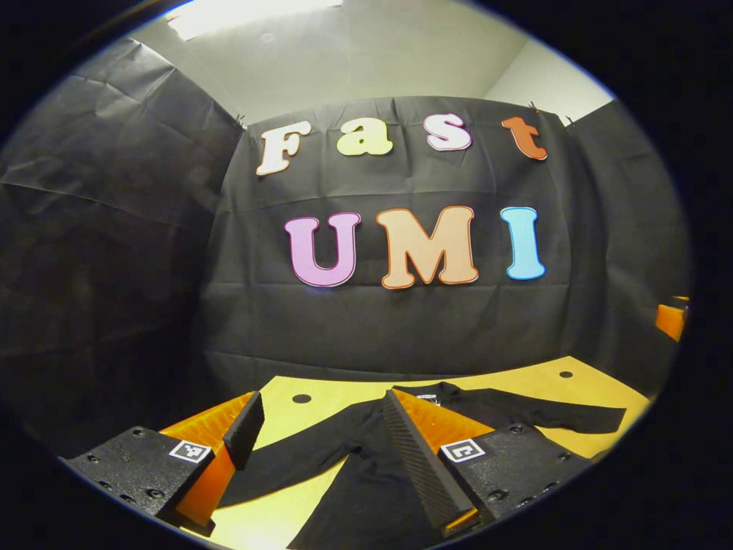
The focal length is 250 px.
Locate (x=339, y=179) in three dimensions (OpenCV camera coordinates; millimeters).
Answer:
(-97, -435, 904)

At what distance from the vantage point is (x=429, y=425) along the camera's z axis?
9.1cm

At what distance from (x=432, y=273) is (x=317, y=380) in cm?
53.9

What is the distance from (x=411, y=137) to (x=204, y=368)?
1437 millimetres

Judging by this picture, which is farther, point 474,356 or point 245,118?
point 245,118

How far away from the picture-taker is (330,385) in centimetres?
63.5

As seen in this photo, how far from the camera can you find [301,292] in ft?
2.914

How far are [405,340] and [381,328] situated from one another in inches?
3.90

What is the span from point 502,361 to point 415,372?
12.54 inches

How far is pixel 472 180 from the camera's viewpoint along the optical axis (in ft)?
2.625

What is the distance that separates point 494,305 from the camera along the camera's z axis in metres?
0.741

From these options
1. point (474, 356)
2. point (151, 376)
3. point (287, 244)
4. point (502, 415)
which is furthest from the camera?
point (287, 244)

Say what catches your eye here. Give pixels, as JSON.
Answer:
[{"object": "garment", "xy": [365, 466]}, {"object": "yellowish tan table", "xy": [590, 389]}]

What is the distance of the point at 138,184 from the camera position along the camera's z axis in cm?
40.8

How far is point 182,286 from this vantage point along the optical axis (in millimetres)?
692

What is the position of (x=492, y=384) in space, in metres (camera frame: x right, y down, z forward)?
(0.385, 0.355, 0.577)

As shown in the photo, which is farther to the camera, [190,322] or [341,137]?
[341,137]

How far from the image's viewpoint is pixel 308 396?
551 mm
